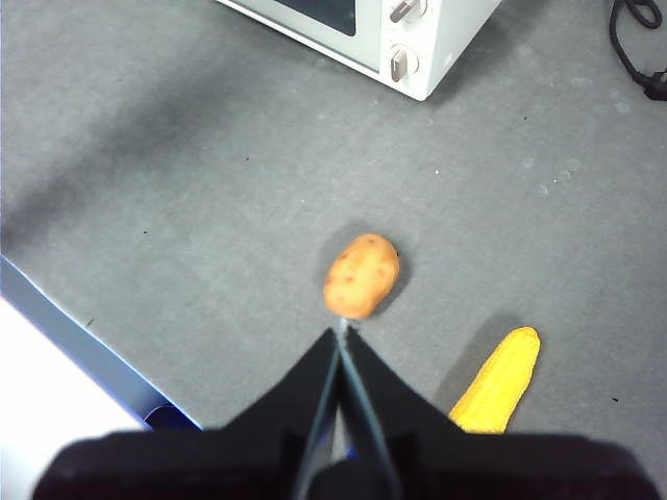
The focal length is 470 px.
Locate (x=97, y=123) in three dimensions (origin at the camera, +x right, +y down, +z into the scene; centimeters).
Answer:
(-30.4, -15.6, 58.8)

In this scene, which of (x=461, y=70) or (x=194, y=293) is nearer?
(x=194, y=293)

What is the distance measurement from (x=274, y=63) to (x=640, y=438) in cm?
58.3

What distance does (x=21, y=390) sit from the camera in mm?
465

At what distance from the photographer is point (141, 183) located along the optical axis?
55.3cm

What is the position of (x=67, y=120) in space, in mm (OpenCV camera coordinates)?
(-344, -161, 592)

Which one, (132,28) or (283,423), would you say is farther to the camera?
(132,28)

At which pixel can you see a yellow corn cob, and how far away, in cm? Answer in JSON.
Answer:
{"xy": [499, 382], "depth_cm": 41.4}

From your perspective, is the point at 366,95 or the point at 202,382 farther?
the point at 366,95

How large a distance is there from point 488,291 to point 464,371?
88 millimetres

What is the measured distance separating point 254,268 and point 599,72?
491 millimetres

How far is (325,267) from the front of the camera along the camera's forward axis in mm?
507

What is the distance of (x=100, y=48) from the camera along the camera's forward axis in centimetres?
63.7

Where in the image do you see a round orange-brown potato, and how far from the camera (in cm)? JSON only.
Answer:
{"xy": [362, 275], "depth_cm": 44.3}

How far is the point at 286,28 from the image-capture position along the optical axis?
0.597 m

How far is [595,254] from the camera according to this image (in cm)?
50.1

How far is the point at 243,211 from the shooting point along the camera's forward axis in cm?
53.6

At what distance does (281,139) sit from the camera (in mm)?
572

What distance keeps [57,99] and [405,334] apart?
52.8cm
